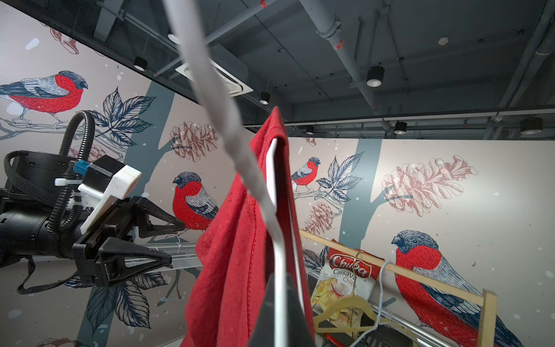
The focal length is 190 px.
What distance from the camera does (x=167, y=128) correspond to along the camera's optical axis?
0.764 m

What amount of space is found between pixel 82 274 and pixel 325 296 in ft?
1.904

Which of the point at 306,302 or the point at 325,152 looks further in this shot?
the point at 325,152

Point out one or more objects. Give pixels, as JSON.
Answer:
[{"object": "white wire hanger", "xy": [210, 89]}]

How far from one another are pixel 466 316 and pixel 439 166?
1.230 feet

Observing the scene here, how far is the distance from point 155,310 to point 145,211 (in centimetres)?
75.2

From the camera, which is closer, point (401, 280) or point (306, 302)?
point (306, 302)

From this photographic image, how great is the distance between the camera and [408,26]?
97.37 inches

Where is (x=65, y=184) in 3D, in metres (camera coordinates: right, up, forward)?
(-0.254, -0.015, 0.232)

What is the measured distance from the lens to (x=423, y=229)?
591mm

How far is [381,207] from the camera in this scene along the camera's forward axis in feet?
2.216

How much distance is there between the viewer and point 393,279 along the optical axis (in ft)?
2.029

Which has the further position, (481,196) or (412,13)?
(412,13)

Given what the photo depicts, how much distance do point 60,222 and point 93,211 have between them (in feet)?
0.154

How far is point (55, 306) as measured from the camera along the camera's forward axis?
0.592 m

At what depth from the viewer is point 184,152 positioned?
32.38 inches

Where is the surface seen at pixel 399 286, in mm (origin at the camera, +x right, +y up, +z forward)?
(377, -335, 604)

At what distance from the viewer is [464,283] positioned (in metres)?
0.516
